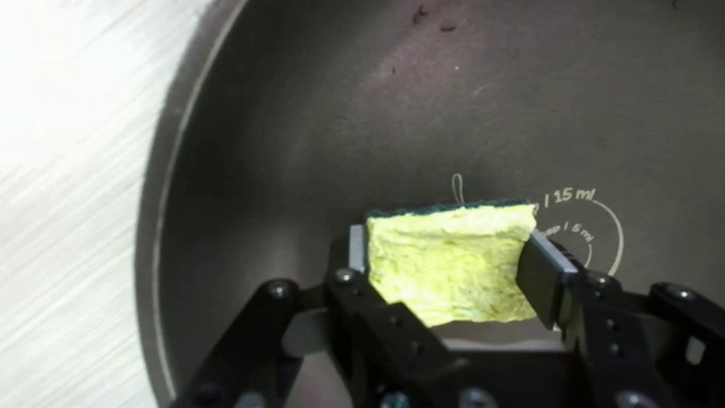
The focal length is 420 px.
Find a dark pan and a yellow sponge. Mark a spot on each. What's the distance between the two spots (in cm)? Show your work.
Dark pan: pixel (272, 158), depth ~ 16.2 cm
Yellow sponge: pixel (453, 272), depth ~ 15.7 cm
Gap in the image plane ~ 8.2 cm
Depth gap = 16.2 - 15.7 = 0.5 cm
Total distance = sqrt(gap in the image plane**2 + depth gap**2) = sqrt(8.2**2 + 0.5**2) = 8.2 cm
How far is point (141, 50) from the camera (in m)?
0.15
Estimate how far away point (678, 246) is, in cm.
18.9
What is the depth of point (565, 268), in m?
0.13
